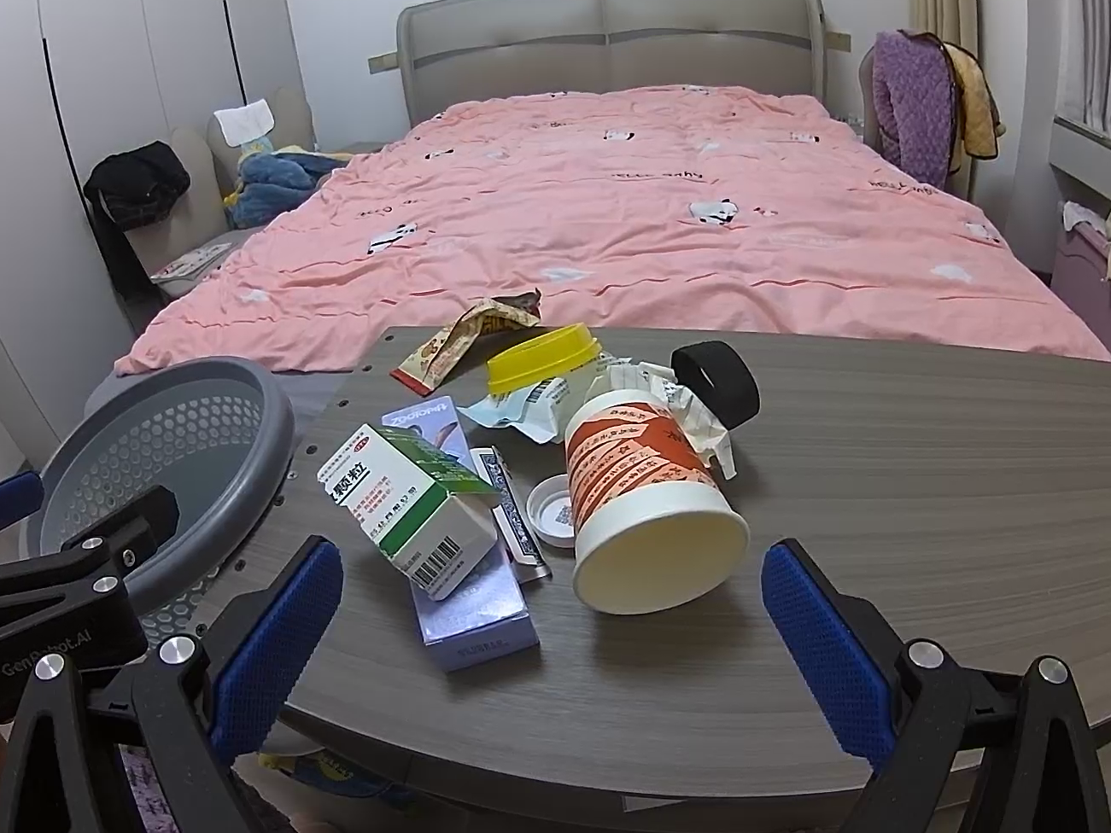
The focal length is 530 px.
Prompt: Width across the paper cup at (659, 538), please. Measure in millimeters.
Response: 58 mm.

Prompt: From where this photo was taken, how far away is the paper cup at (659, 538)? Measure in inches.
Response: 7.0 in.

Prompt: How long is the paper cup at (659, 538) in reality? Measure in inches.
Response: 3.6 in.

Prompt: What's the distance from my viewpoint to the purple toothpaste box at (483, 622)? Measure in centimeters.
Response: 18.7 cm.

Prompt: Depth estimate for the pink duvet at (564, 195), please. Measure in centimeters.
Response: 93.5 cm.

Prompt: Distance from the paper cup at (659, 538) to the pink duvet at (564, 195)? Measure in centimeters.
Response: 87.0 cm.

